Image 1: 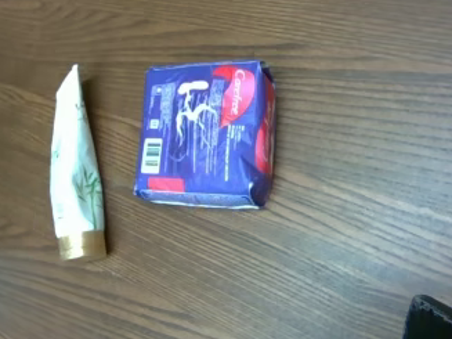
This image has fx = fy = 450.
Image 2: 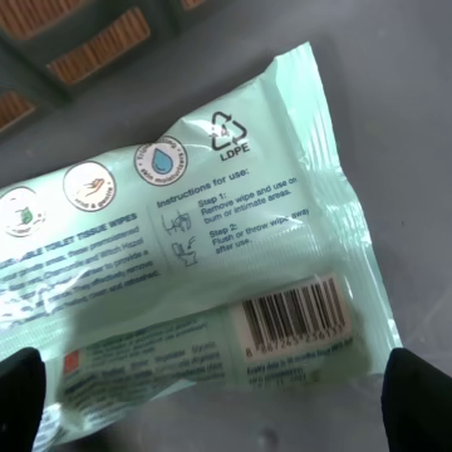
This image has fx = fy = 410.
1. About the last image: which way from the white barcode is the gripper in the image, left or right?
Left
